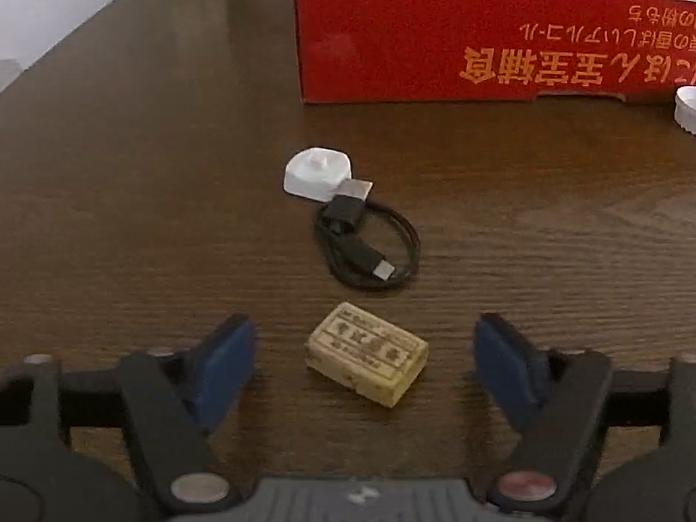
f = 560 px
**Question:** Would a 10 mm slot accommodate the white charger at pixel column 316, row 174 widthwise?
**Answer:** no

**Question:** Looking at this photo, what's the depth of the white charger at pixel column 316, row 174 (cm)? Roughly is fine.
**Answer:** About 23 cm from the camera.

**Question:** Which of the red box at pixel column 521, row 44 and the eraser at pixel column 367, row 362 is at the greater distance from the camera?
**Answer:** That's the red box.

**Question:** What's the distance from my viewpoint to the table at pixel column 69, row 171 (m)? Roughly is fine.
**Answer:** About 0.26 m from the camera.

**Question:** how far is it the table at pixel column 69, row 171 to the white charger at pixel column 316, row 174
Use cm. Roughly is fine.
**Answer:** That's roughly 13 cm.

